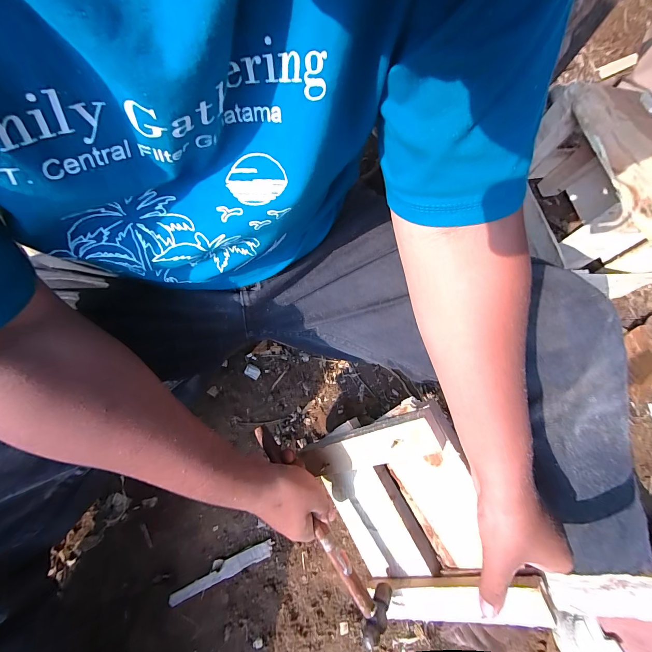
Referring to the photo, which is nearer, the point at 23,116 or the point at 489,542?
the point at 23,116

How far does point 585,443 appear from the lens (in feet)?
1.12

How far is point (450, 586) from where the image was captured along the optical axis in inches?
13.36

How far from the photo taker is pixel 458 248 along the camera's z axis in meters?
0.23

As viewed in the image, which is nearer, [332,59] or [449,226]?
[332,59]

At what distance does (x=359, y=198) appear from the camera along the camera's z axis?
14.51 inches

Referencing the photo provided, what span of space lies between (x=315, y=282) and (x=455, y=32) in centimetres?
23.1

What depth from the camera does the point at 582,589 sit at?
28.2 cm

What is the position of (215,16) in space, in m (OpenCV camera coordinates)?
(-0.044, -0.124, 0.127)

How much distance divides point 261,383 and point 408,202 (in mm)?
355

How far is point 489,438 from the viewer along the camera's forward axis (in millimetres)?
266

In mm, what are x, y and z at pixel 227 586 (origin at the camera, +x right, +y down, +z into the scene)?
(-121, 321, 390)

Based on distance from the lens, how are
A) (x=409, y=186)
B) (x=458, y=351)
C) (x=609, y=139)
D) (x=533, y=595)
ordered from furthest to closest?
(x=609, y=139)
(x=533, y=595)
(x=458, y=351)
(x=409, y=186)

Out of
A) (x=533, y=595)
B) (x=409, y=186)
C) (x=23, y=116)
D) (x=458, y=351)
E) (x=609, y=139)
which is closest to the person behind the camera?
(x=23, y=116)

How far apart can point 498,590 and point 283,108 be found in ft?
1.40

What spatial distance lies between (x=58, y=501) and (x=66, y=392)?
131mm

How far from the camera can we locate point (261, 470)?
302 millimetres

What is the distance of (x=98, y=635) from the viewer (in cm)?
35.3

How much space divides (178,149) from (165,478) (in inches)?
9.34

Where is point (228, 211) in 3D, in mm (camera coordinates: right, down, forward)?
(-66, -77, 213)

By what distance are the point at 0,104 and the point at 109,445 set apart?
0.20 m

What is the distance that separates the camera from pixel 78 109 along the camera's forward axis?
0.15 m

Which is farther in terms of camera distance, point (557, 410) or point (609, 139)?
point (609, 139)
